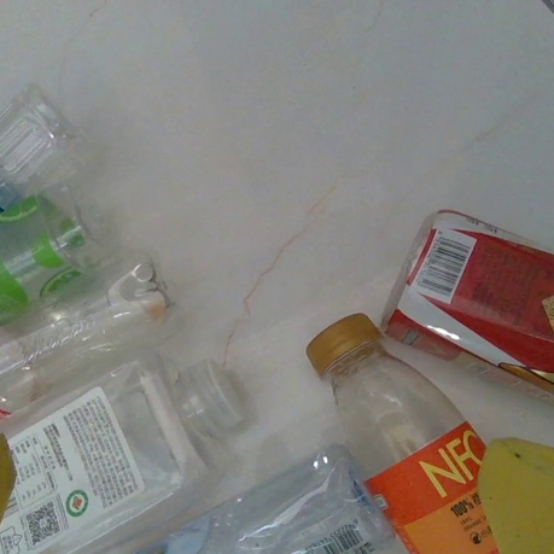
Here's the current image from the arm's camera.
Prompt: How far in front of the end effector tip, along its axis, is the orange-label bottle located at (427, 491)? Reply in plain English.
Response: Along where the gripper points, the separation between its tips and the orange-label bottle located at (427, 491) is 7.5 cm.

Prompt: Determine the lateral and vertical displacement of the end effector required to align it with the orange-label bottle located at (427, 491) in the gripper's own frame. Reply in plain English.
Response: To center the orange-label bottle located at (427, 491) on the tool axis, the gripper moves 8.0 cm right and 9.8 cm down.

